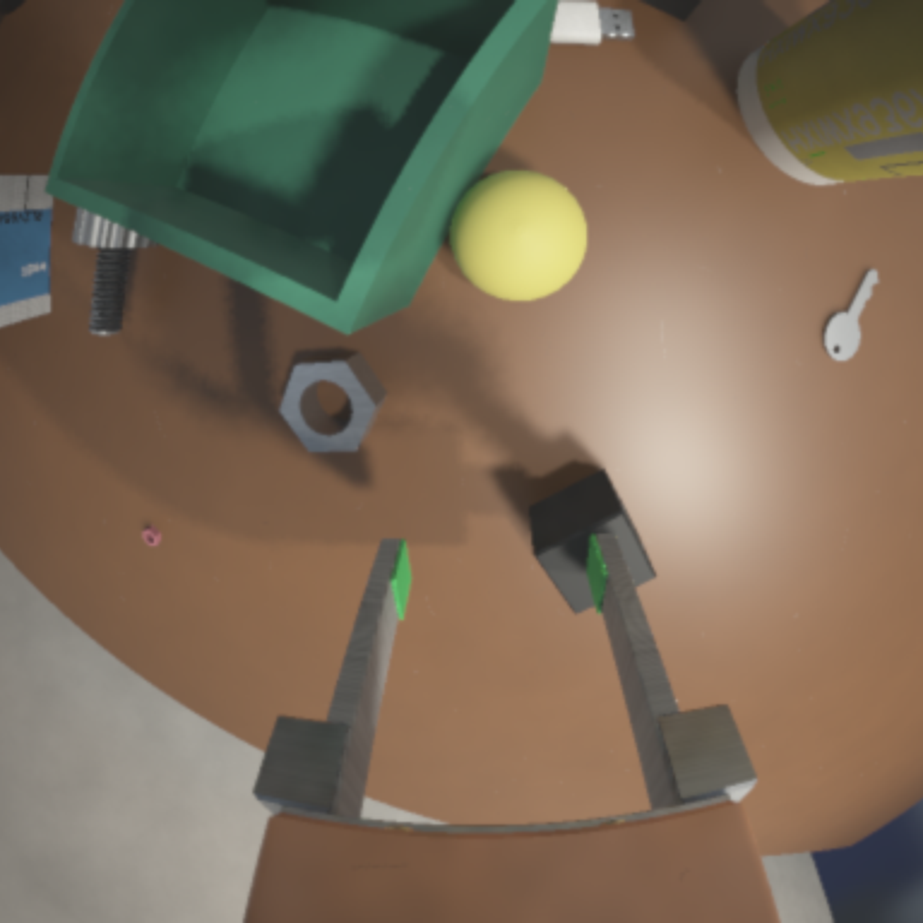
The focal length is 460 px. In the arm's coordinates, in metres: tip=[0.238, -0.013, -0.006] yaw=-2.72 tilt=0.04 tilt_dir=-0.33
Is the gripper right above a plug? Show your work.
Plug: at (590, 22)
Spot straight below the gripper: (499, 505)
Error right in the image ≈ 0.032 m
Error up in the image ≈ 0.183 m
Image right, in the arm's axes = (cos(yaw), sin(yaw)) = (cos(-2.72), sin(-2.72)) = (-0.912, -0.409)
Image up, in the arm's axes = (-sin(yaw), cos(yaw)) = (0.409, -0.912)
Move = error right × image right + error up × image up = 0.032 × (-0.912, -0.409) + 0.183 × (0.409, -0.912) = (0.046, -0.180) m
New position = tip + move = (0.238, -0.013) + (0.046, -0.180) = (0.284, -0.193) m
Distance to move = √(0.046² + (-0.180)²) = 0.186 m
Lined up (within 0.02 m)? 0.186 ≥ 0.02, so no
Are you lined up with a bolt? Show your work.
Bolt: at (106, 268)
Spot straight below the gripper: (499, 505)
Error right in the image ≈ -0.147 m
Error up in the image ≈ 0.112 m
Image right, in the arm's axes = (cos(yaw), sin(yaw)) = (cos(-2.72), sin(-2.72)) = (-0.912, -0.409)
Image up, in the arm's axes = (-sin(yaw), cos(yaw)) = (0.409, -0.912)
Move = error right × image right + error up × image up = -0.147 × (-0.912, -0.409) + 0.112 × (0.409, -0.912) = (0.180, -0.042) m
New position = tip + move = (0.238, -0.013) + (0.180, -0.042) = (0.418, -0.055) m
Distance to move = √(0.180² + (-0.042)²) = 0.185 m
Lined up (within 0.02 m)? 0.185 ≥ 0.02, so no
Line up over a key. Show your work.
Key: at (847, 323)
Spot straight below the gripper: (499, 505)
Error right in the image ≈ 0.143 m
Error up in the image ≈ 0.083 m
Image right, in the arm's axes = (cos(yaw), sin(yaw)) = (cos(-2.72), sin(-2.72)) = (-0.912, -0.409)
Image up, in the arm's axes = (-sin(yaw), cos(yaw)) = (0.409, -0.912)
Move = error right × image right + error up × image up = 0.143 × (-0.912, -0.409) + 0.083 × (0.409, -0.912) = (-0.096, -0.134) m
New position = tip + move = (0.238, -0.013) + (-0.096, -0.134) = (0.142, -0.147) m
Distance to move = √((-0.096)² + (-0.134)²) = 0.165 m
Lined up before moving (within 0.02 m)? 0.165 ≥ 0.02, so no
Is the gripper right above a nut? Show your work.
Nut: at (316, 417)
Spot straight below the gripper: (499, 505)
Error right in the image ≈ -0.068 m
Error up in the image ≈ 0.042 m
Image right, in the arm's axes = (cos(yaw), sin(yaw)) = (cos(-2.72), sin(-2.72)) = (-0.912, -0.409)
Image up, in the arm's axes = (-sin(yaw), cos(yaw)) = (0.409, -0.912)
Move = error right × image right + error up × image up = -0.068 × (-0.912, -0.409) + 0.042 × (0.409, -0.912) = (0.079, -0.010) m
New position = tip + move = (0.238, -0.013) + (0.079, -0.010) = (0.317, -0.023) m
Distance to move = √(0.079² + (-0.010)²) = 0.080 m
Lined up (within 0.02 m)? 0.080 ≥ 0.02, so no
